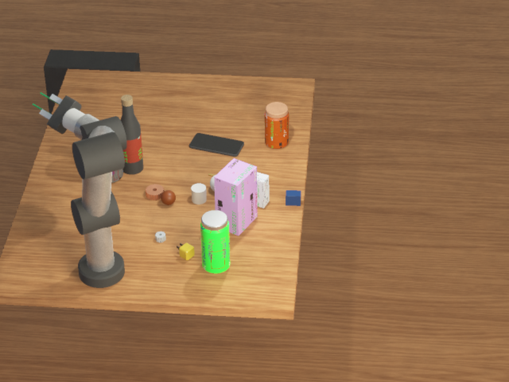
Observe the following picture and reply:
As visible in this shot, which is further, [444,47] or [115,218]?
[444,47]

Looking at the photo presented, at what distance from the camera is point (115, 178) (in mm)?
3610

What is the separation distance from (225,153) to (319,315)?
0.793m

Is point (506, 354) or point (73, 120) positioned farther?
point (506, 354)

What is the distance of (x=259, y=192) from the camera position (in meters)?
3.503

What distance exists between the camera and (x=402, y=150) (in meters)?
4.944

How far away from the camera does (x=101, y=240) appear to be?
126.99 inches

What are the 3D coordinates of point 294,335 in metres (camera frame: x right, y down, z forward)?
(0.125, 0.449, 4.187)

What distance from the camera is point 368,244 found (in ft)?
14.845

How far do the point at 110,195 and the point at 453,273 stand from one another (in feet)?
5.218

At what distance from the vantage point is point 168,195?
11.540 feet

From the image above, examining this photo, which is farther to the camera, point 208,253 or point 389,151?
point 389,151

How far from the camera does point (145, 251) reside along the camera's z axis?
3.398 m

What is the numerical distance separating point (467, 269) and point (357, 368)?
59.4 cm

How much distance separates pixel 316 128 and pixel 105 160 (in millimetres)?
2148

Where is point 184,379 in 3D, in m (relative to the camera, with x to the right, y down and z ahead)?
(-0.212, 0.566, 4.044)

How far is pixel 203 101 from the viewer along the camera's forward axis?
12.867 feet
